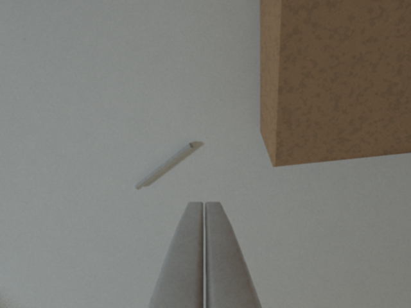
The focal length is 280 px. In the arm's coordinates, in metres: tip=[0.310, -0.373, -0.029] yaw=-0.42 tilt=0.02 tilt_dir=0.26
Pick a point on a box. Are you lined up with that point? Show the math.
Box: pixel (334, 80)
Going straight down, the gripper lands at: (202, 152)
Error right in the image ≈ 0.049 m
Error up in the image ≈ 0.056 m
Image right, in the arm's axes = (cos(yaw), sin(yaw)) = (cos(-0.42), sin(-0.42)) = (0.913, -0.408)
Image up, in the arm's axes = (-sin(yaw), cos(yaw)) = (0.408, 0.913)
Move = error right × image right + error up × image up = 0.049 × (0.913, -0.408) + 0.056 × (0.408, 0.913) = (0.068, 0.031) m
Goal = tip + move = (0.310, -0.373) + (0.068, 0.031) = (0.378, -0.342) m
Length of the move = √(0.068² + 0.031²) = 0.075 m
Lined up (within 0.02 m)? 0.075 ≥ 0.02, so no
